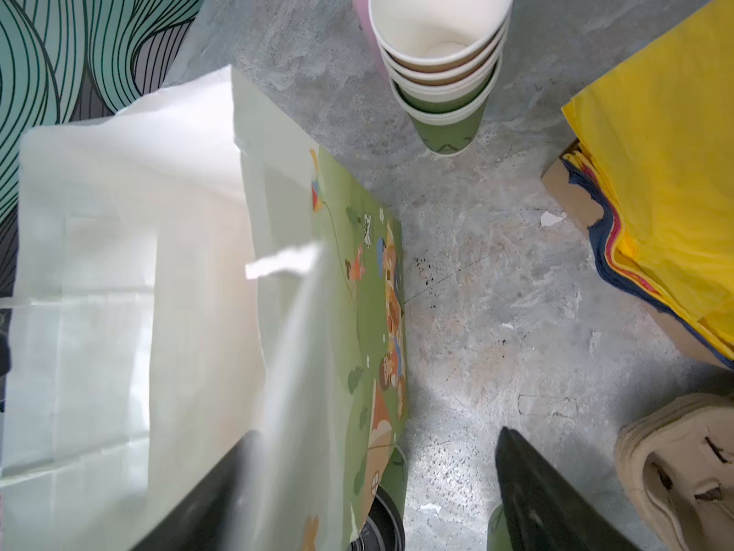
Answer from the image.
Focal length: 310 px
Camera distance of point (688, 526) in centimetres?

23.5 centimetres.

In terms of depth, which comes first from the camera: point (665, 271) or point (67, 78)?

Point (665, 271).

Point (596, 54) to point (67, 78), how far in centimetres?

65.7 centimetres.

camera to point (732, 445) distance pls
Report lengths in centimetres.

23.0 centimetres.

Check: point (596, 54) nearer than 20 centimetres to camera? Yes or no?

No.

